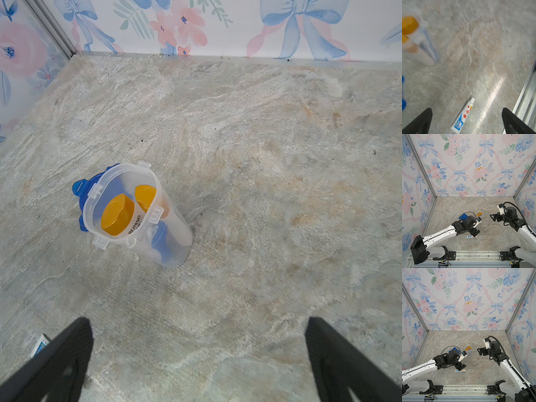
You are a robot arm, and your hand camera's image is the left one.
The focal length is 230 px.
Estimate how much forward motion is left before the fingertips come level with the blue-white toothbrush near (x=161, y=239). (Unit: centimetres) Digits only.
13.6
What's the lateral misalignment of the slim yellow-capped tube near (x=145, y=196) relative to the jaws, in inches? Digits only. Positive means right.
-2.5
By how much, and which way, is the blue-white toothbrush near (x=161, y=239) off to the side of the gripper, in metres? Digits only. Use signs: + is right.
-0.046
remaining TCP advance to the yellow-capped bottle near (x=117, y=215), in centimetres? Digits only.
14.4
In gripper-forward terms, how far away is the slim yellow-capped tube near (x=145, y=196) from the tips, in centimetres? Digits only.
15.5
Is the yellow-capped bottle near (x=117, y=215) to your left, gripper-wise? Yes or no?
Yes
